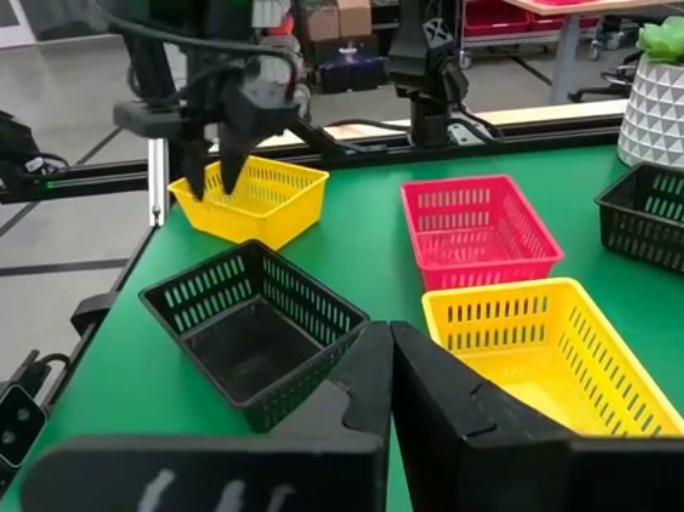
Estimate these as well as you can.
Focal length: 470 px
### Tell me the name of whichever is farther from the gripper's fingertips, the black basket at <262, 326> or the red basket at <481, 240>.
the red basket

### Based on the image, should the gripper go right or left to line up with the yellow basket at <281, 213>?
left

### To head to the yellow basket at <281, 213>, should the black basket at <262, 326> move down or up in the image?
up

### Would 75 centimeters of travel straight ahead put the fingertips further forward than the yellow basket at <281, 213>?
yes

